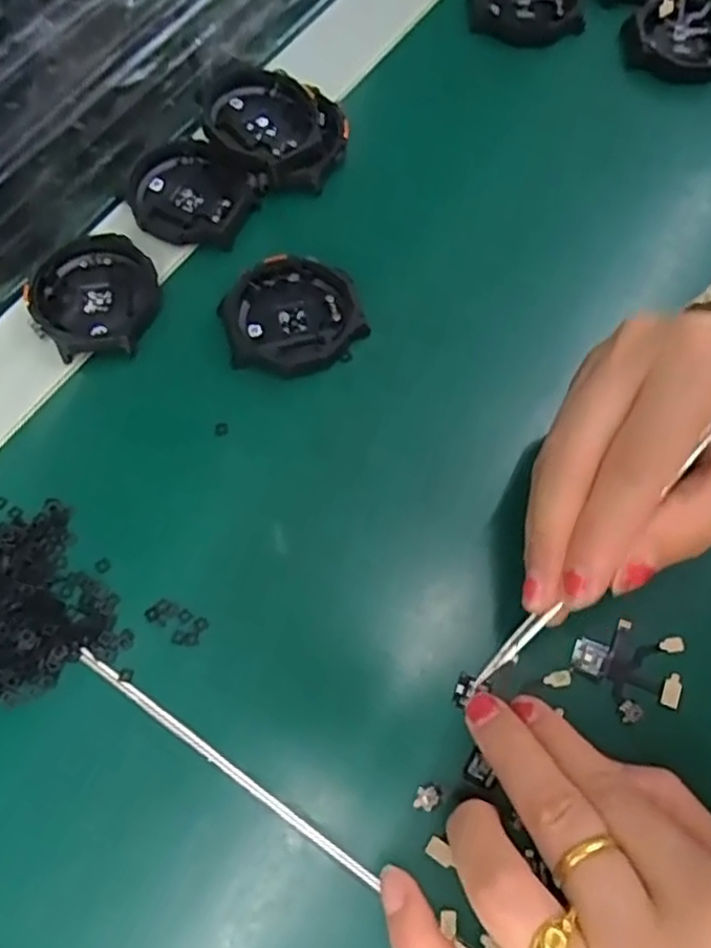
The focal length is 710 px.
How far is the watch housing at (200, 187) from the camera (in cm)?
29.7
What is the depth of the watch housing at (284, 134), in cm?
30.1
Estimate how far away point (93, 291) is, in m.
0.271
